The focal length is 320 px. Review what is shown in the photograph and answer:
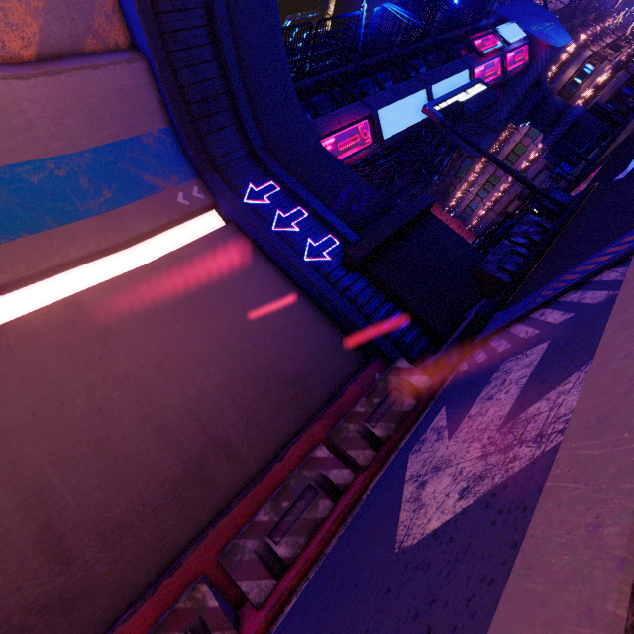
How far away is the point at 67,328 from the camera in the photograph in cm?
747

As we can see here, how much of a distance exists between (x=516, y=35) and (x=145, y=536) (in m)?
35.2

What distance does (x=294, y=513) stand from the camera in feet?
17.8

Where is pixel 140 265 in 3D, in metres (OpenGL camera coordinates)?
(-5.20, 1.50, -9.33)

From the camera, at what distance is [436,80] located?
59.6 ft

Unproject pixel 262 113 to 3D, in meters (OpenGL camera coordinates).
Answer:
(-1.94, 7.19, -11.20)

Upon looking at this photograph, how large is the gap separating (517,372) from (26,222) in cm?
1078

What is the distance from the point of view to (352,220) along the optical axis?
35.9ft

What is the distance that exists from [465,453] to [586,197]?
12376mm

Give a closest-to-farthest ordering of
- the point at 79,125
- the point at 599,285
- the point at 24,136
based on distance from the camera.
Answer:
the point at 599,285 < the point at 24,136 < the point at 79,125

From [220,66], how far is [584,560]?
12.6 metres

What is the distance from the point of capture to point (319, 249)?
10008 mm

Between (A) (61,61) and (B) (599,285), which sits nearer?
(B) (599,285)

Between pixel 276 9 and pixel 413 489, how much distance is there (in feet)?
46.3

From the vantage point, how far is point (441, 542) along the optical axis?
2764mm

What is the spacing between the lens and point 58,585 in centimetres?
522

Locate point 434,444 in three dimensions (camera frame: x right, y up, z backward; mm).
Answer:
(1711, -1856, -4621)

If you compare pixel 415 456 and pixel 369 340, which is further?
pixel 369 340

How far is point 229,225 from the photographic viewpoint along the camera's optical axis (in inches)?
406

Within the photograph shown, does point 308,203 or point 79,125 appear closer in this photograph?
point 79,125

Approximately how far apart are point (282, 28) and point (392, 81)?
25.8ft

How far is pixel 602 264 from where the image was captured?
4656mm

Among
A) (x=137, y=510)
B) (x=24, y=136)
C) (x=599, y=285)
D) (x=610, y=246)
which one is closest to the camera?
(x=599, y=285)
